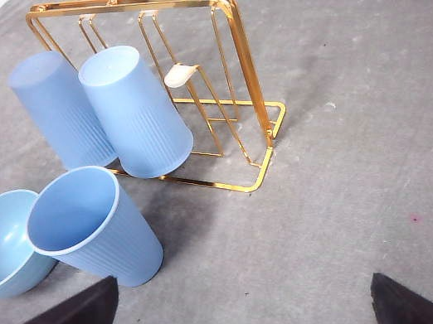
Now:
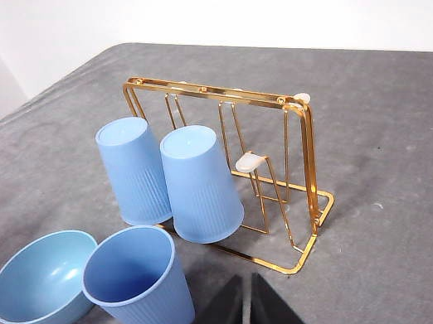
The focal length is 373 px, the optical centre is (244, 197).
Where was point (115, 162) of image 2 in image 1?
[36, 106]
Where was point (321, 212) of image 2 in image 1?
[274, 123]
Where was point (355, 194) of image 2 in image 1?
[306, 98]
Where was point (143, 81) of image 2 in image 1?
[46, 7]
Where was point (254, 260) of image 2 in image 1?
[213, 185]
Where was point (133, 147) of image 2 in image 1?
[52, 85]
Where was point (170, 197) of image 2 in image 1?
[107, 134]
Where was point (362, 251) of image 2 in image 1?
[320, 154]
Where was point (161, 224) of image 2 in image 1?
[111, 169]
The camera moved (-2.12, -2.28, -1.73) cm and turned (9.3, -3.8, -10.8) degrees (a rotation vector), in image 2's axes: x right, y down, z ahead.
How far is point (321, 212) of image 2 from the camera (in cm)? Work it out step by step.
In image 1: (274, 123)
Lens distortion: small
Corrected for the turn = (274, 123) rotated by (-9.3, 3.8, 10.8) degrees = (306, 193)
Parallax in y = 193 - 212 = -19 px
Pixels from centre = 193 - 197 = -4 px
Depth = (focal length · move down - pixels from centre · move ahead) / parallax = (373 · (-2.28) - (-4) · (-1.73)) / (-19) = (-850.44 - 6.92) / (-19) = -857.36 / (-19) = 45.1 cm
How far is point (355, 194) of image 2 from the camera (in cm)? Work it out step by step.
In image 1: (306, 98)
Lens distortion: small
Corrected for the turn = (306, 98) rotated by (-9.3, 3.8, 10.8) degrees = (341, 175)
Parallax in y = 175 - 194 = -19 px
Pixels from centre = 175 - 197 = -22 px
Depth = (focal length · move down - pixels from centre · move ahead) / parallax = (373 · (-2.28) - (-22) · (-1.73)) / (-19) = (-850.44 - 38.06) / (-19) = -888.5 / (-19) = 46.8 cm
